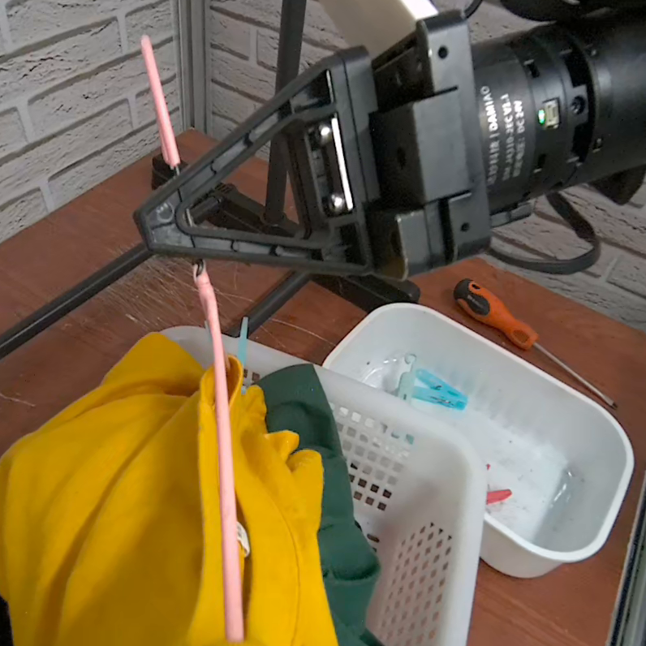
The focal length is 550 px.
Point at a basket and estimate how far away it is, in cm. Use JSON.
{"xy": [548, 437], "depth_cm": 51.2}
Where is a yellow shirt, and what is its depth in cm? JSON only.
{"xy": [104, 505], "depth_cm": 30.6}
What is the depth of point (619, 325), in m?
0.64
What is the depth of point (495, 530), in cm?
40.5
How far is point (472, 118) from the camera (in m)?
0.18
